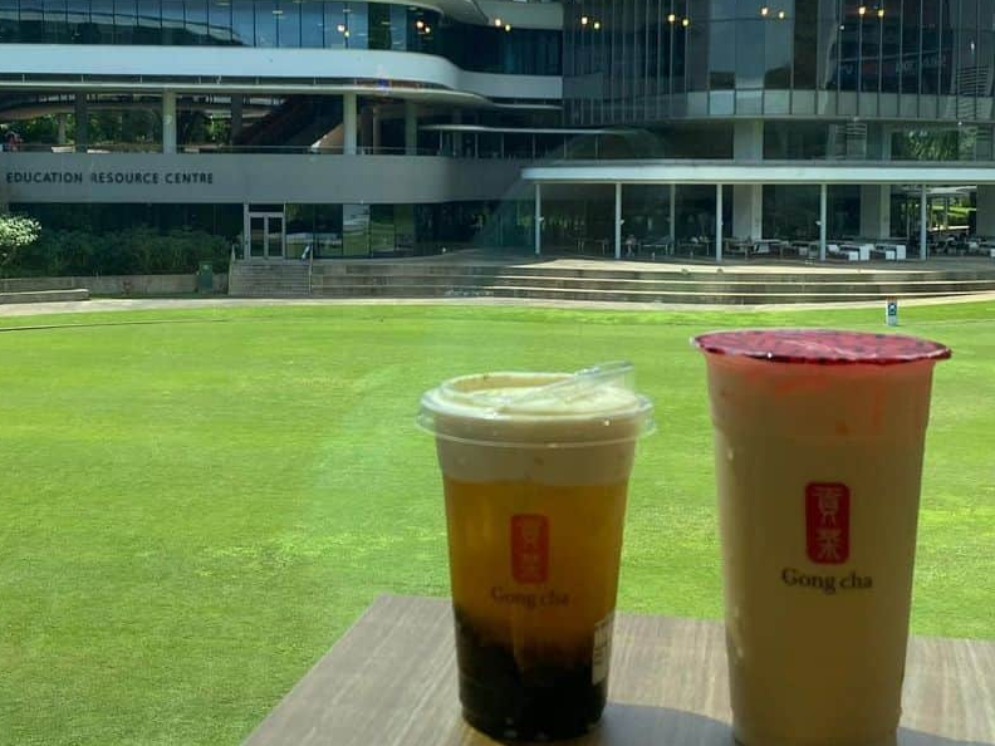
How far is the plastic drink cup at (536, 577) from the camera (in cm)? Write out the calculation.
Edge pixels: (533, 373), (554, 740)
True span ≈ 19.5 cm
Apparent span = √((554 − 533)² + (740 − 373)²) = 368 px
Focal length ≈ 1270 px
Distance from the camera = focal length × true span ÷ apparent span = 1270 × 19.5 ÷ 368 = 67.3 cm
